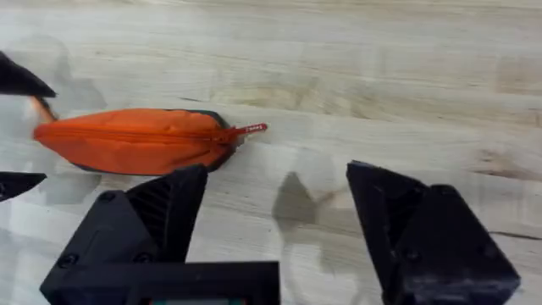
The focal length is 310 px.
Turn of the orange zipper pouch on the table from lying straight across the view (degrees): 7
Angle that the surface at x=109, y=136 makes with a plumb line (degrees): 74
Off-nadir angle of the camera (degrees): 16
